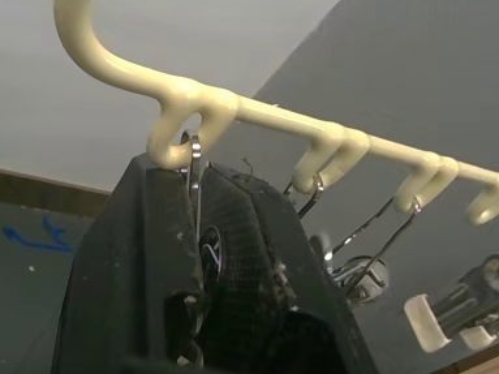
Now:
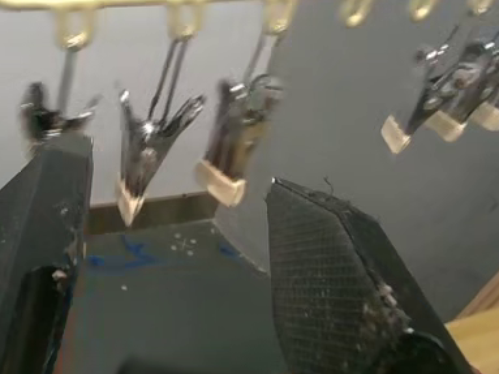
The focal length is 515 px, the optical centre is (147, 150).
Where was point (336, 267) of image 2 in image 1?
on the gripper
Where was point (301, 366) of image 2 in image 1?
on the gripper
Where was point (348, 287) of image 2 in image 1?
on the gripper
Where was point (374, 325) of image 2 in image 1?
on the gripper
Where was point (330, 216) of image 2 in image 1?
on the gripper
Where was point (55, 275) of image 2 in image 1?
on the gripper
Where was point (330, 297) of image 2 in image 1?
on the gripper
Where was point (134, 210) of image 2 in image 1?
moved
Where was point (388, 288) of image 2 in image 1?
on the gripper
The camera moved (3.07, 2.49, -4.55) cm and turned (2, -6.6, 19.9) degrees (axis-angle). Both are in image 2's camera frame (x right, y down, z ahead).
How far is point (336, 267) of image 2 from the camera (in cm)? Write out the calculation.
Same point in image 1: it moves with the camera, so can't triangulate
Depth by eye ~ 7.7 cm
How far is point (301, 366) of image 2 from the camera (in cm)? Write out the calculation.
Same point in image 1: it moves with the camera, so can't triangulate
Depth by eye ~ 8.0 cm
